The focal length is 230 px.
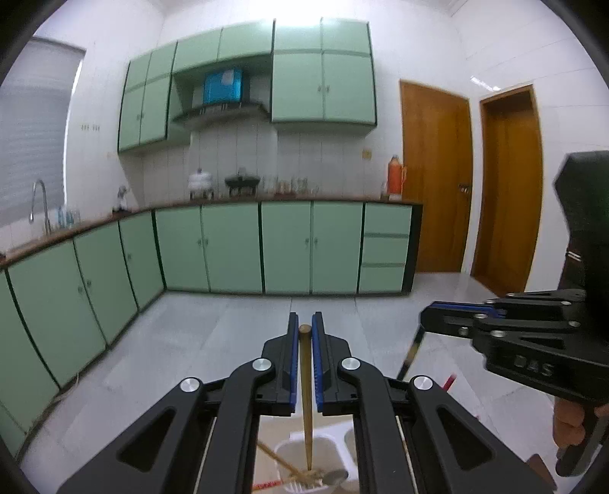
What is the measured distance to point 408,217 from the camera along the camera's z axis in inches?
62.51

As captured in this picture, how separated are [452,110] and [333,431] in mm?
2778

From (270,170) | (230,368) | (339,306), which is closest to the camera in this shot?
(230,368)

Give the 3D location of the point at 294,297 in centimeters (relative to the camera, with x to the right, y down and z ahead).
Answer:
(-7.7, 31.0, 185.0)

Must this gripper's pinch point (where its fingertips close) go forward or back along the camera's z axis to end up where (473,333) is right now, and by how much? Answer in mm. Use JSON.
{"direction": "back", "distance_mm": 25}

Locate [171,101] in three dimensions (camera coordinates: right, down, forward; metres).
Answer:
(-1.149, -1.357, 1.430)

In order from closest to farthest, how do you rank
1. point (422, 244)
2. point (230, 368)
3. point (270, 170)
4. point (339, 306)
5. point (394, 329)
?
point (230, 368)
point (394, 329)
point (339, 306)
point (270, 170)
point (422, 244)

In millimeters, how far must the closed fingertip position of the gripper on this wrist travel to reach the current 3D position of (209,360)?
1242

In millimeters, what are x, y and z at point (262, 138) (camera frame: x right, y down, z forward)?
(-378, -1104, 1916)

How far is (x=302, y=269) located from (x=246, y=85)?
172.2cm

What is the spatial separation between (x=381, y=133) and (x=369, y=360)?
1.900m

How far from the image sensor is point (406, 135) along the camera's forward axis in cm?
186.2

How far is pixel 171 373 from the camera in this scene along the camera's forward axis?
0.978 meters

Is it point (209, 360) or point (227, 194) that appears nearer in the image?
point (209, 360)

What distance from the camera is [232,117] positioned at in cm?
164.4

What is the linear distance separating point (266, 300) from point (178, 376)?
0.952m

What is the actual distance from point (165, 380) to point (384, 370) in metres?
1.137

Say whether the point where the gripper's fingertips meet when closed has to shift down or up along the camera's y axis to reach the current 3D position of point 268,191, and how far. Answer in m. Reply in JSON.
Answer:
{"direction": "up", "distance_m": 0.537}

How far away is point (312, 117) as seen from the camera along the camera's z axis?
1.463 m

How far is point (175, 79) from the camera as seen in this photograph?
1.374 metres

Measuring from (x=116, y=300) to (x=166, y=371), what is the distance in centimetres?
62.4

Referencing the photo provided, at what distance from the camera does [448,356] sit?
109.1 centimetres

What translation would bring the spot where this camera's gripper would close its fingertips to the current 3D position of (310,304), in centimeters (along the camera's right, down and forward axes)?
(4.8, 31.1, 161.8)

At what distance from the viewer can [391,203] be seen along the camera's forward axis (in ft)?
5.114

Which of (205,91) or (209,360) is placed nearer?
(209,360)

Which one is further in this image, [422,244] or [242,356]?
[422,244]

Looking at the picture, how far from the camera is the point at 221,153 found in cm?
195.9
